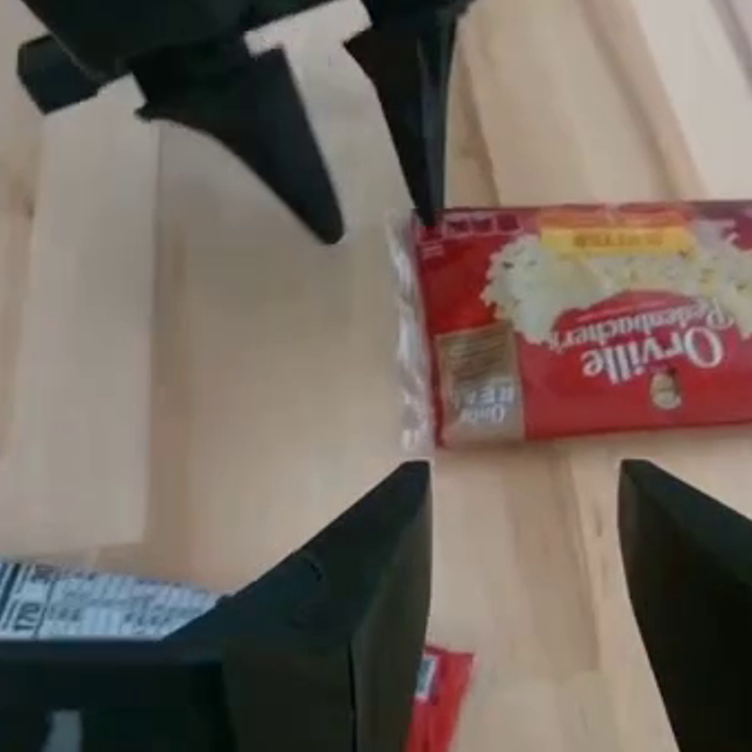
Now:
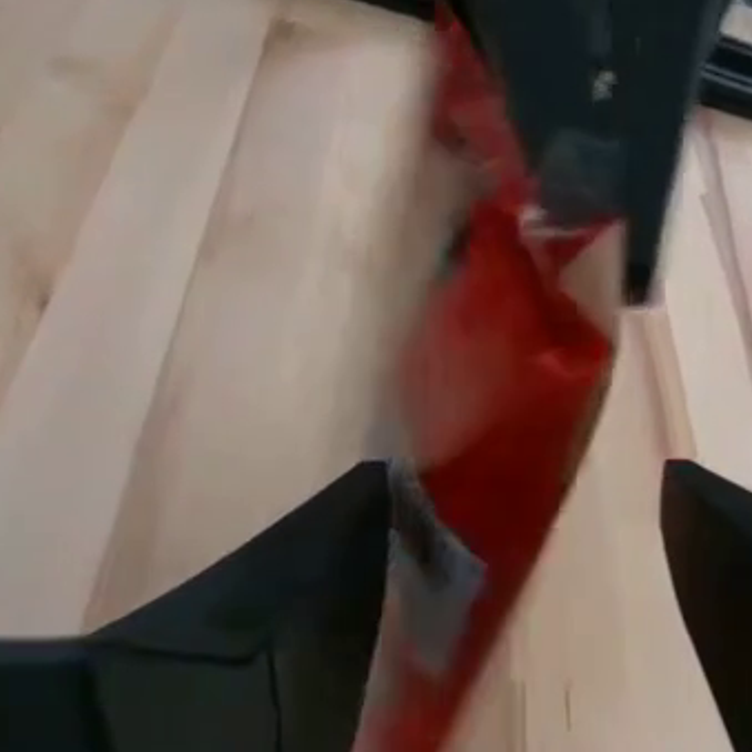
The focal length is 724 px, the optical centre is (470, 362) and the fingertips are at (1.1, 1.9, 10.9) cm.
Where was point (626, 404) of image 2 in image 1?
[614, 145]
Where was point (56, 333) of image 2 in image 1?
[51, 238]
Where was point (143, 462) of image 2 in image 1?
[161, 334]
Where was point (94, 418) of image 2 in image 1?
[106, 304]
